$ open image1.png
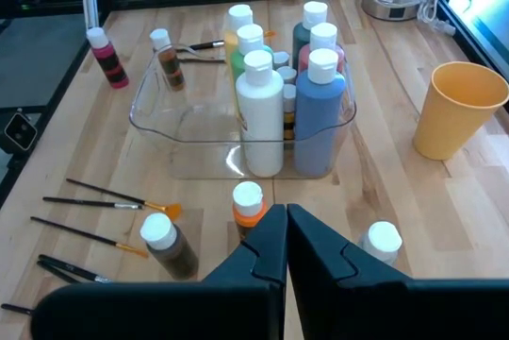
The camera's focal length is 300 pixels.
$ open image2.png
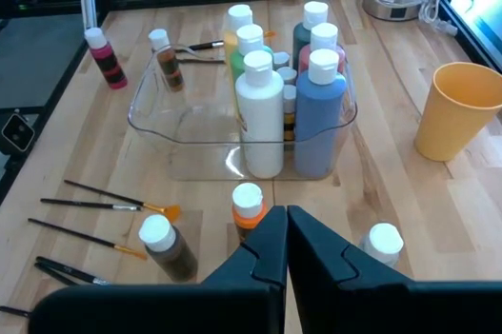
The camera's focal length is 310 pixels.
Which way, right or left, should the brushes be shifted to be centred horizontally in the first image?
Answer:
right
